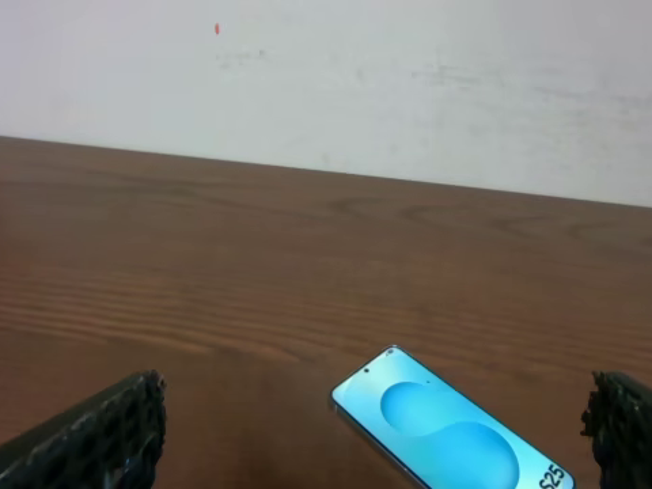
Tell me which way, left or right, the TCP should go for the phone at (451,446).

Right.

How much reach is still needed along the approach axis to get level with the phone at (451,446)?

4.4 in.

